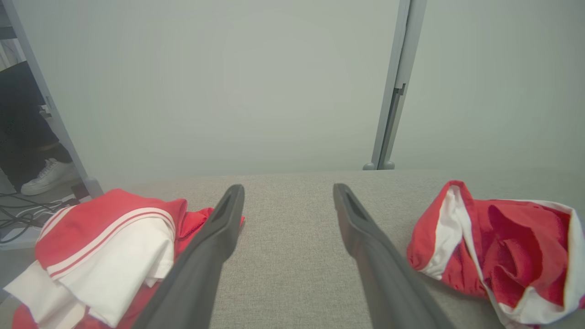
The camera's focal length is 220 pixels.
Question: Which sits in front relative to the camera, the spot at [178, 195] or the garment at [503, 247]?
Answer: Closer: the garment at [503, 247]

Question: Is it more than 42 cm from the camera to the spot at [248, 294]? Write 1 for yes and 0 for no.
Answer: 0

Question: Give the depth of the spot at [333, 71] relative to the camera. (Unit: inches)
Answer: The depth is 25.1 in.

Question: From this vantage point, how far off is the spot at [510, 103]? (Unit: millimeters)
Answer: About 719 mm from the camera.

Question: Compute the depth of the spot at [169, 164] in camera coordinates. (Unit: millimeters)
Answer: 716 mm or so.

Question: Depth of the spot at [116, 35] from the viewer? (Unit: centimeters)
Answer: The camera is 53.7 cm from the spot at [116, 35].

